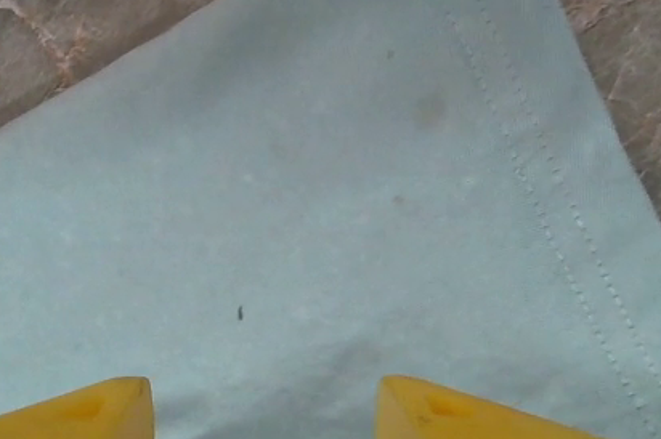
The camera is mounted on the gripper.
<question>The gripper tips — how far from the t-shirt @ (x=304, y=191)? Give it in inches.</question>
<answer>2.6 in</answer>
